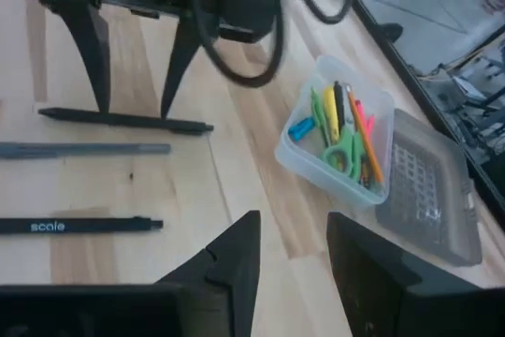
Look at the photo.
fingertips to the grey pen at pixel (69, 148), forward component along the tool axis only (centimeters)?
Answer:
13.4 centimeters
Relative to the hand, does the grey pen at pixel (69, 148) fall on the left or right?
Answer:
left
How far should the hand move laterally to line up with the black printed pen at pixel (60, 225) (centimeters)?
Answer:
left: 15.0 centimeters
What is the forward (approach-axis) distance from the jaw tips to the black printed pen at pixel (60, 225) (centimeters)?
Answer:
8.1 centimeters
